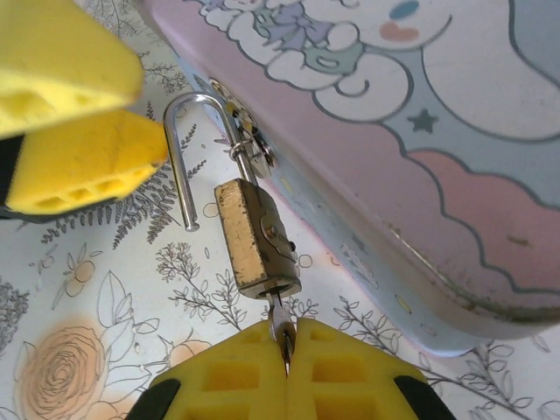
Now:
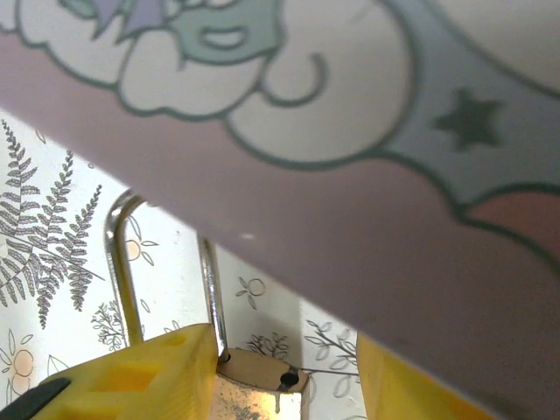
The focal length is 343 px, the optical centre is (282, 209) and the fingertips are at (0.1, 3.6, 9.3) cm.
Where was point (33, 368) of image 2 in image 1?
[91, 277]
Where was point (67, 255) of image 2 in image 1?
[158, 201]
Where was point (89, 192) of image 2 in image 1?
[195, 164]
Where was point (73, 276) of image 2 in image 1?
[156, 216]
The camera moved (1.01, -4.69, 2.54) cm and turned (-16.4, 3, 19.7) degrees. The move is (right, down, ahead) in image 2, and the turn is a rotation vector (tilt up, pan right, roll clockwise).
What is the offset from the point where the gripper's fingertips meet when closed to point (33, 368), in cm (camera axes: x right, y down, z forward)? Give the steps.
In image 1: (91, 277)
Lens distortion: small
Without the rotation = (91, 277) rotated by (16.4, -3, -19.7) degrees = (93, 243)
Shift in y = 243 - 368 = -125 px
Pixels from centre = 243 - 209 = 34 px
Depth = (focal length * move down - pixels from centre * move ahead) / shift = (343 * (-4.69) - 34 * 2.54) / (-125) = (-1608.67 - 86.36) / (-125) = -1695.03 / (-125) = 13.6 cm
Right of the camera ~ -10.0 cm
Down from the camera ~ 6.4 cm
From the fingertips = (right, down, depth) - fingertips = (-10.0, 6.4, 13.6) - (0.1, 3.6, 9.3) = (-10.1, 2.8, 4.3) cm
Between the fingers? no
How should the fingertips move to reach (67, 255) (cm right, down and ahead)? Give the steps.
In image 1: (158, 201)
Lens distortion: small
Without the rotation = (158, 201) rotated by (16.4, -3, -19.7) degrees = (121, 149)
Shift in y = 149 - 255 = -106 px
Pixels from centre = 149 - 209 = -60 px
Depth = (focal length * move down - pixels from centre * move ahead) / shift = (343 * (-4.69) - (-60) * 2.54) / (-106) = (-1608.67 - (-152.4)) / (-106) = -1456.27 / (-106) = 13.7 cm
Right of the camera ~ -8.7 cm
Down from the camera ~ 1.9 cm
From the fingertips = (right, down, depth) - fingertips = (-8.7, 1.9, 13.7) - (0.1, 3.6, 9.3) = (-8.8, -1.7, 4.4) cm
Between the fingers? no
